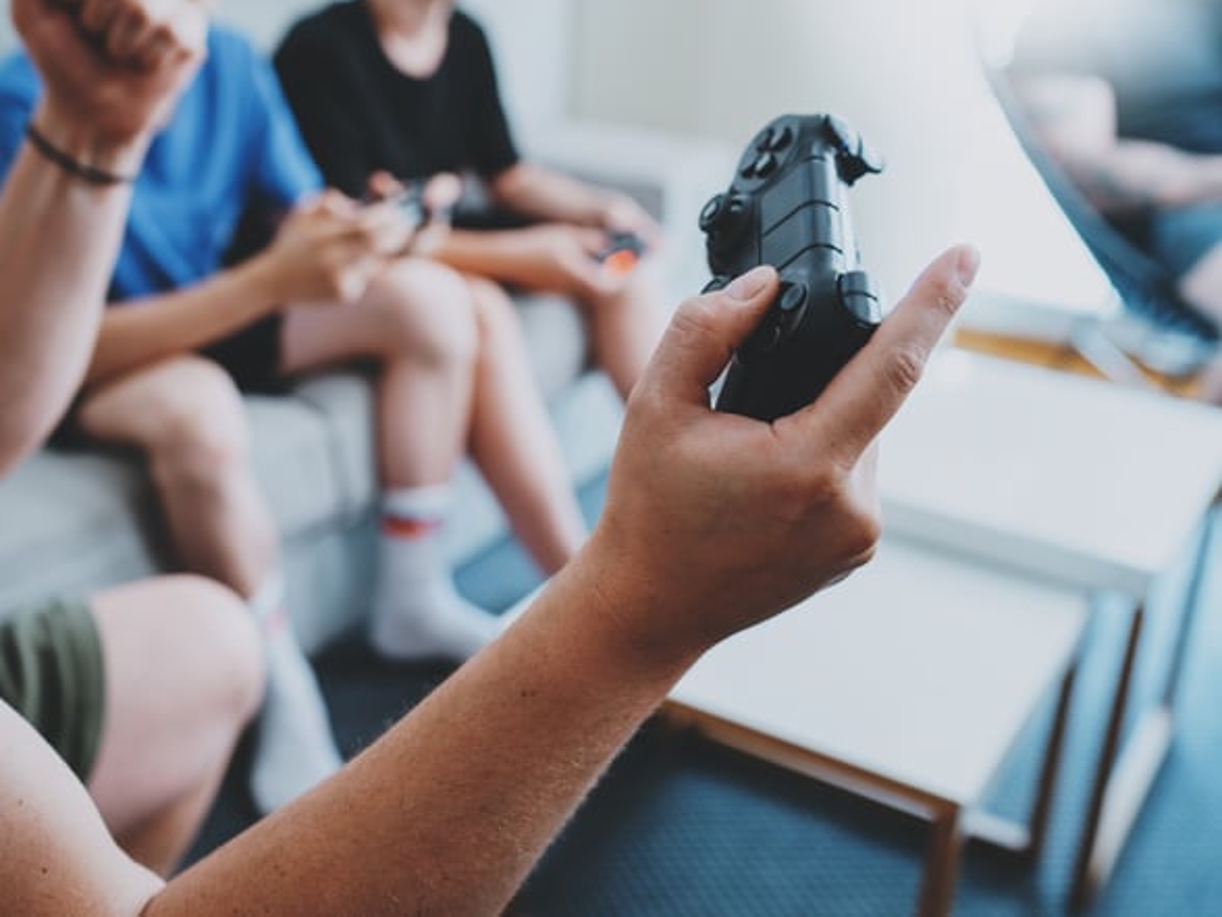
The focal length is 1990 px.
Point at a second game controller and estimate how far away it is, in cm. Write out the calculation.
Location: (803, 256)
Opposite edges: (786, 414), (803, 117)
Size in the image = √((803 − 786)² + (414 − 117)²) = 297 px
True size ≈ 14.1 cm
Distance = focal length × true size ÷ size in the image = 1990 × 14.1 ÷ 297 = 94.5 cm
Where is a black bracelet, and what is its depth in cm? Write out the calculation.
Location: (71, 161)
Opposite edges: (25, 136), (134, 181)
Size in the image = √((134 − 25)² + (181 − 136)²) = 118 px
True size ≈ 7.1 cm
Distance = focal length × true size ÷ size in the image = 1990 × 7.1 ÷ 118 = 119.7 cm
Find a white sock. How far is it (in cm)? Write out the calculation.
Location: (287, 712)
Opposite edges: (275, 574), (294, 799)
Size in the image = √((294 − 275)² + (799 − 574)²) = 226 px
True size ≈ 19.2 cm
Distance = focal length × true size ÷ size in the image = 1990 × 19.2 ÷ 226 = 169.1 cm
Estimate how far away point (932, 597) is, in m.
1.513
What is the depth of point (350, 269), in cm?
170.5
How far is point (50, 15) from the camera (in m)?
1.181
